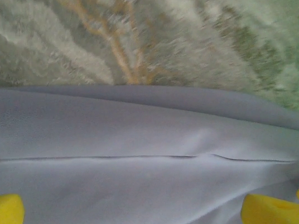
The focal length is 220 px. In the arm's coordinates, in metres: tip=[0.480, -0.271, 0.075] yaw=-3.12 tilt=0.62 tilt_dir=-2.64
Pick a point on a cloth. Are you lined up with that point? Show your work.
Cloth: pixel (126, 180)
Where the gripper would land if lowered vertically: (90, 171)
Offset right in the picture ~ 0.026 m
Offset up in the picture ~ -0.012 m
Picture right, in the arm's axes = (cos(yaw), sin(yaw)) = (cos(-3.12), sin(-3.12)) = (-1.000, -0.022)
Picture up, in the arm's axes = (-sin(yaw), cos(yaw)) = (0.022, -1.000)
Move = offset right * picture right + offset up * picture up = 0.026 * (-1.000, -0.022) + (-0.012) * (0.022, -1.000) = (-0.026, 0.011) m
Goal = tip + move = (0.480, -0.271) + (-0.026, 0.011) = (0.454, -0.260) m
Distance to move = sqrt((-0.026)**2 + 0.011**2) = 0.028 m
Lined up (within 0.02 m)? 0.028 >= 0.02, so no
